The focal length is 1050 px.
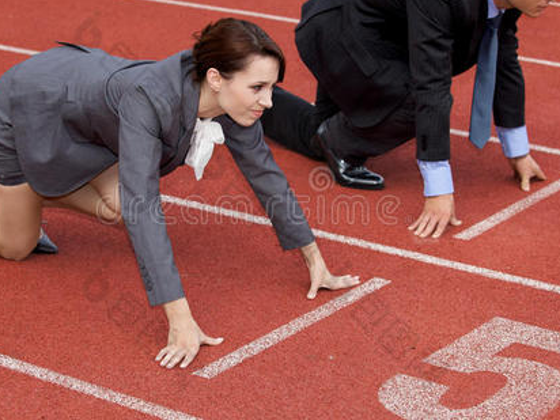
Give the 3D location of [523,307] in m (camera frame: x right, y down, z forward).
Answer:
(1.09, 0.44, 4.73)

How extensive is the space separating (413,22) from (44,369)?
8.11 ft

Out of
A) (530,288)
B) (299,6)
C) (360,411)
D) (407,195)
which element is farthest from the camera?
(299,6)

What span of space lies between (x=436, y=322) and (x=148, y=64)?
5.44 ft

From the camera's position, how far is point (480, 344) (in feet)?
14.4

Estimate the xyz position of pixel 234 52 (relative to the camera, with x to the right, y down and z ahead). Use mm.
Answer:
(-171, -592, 3923)

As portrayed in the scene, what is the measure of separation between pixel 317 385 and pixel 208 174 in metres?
2.35

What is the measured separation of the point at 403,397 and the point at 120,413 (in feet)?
3.51

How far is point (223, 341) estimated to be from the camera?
440 centimetres

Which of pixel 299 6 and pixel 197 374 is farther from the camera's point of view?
pixel 299 6

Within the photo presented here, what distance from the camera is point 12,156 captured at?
15.1ft

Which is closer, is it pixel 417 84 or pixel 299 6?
pixel 417 84

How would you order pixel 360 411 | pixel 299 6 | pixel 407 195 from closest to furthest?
pixel 360 411 < pixel 407 195 < pixel 299 6

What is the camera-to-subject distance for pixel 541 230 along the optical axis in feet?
18.0

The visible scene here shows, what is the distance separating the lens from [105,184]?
16.1 ft

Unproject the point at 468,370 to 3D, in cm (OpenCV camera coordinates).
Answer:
(75, 64, 421)

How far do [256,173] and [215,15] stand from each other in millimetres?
5131

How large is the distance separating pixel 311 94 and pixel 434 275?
9.07 feet

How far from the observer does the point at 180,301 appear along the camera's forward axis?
4021 millimetres

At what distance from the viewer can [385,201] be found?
5.82 meters

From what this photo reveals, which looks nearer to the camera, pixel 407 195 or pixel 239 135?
pixel 239 135

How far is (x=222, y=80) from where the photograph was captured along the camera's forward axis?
402 cm

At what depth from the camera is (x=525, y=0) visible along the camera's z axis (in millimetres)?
5078
